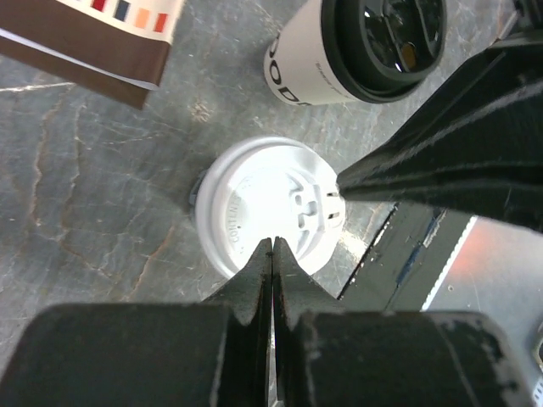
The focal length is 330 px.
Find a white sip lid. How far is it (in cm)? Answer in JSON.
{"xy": [270, 186], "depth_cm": 17.9}
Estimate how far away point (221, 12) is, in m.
0.263
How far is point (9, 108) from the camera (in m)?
0.210
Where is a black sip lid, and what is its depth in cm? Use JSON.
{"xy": [389, 40], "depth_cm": 18.5}
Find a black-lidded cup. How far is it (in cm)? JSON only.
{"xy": [342, 51], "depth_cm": 18.4}
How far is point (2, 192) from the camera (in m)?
0.213
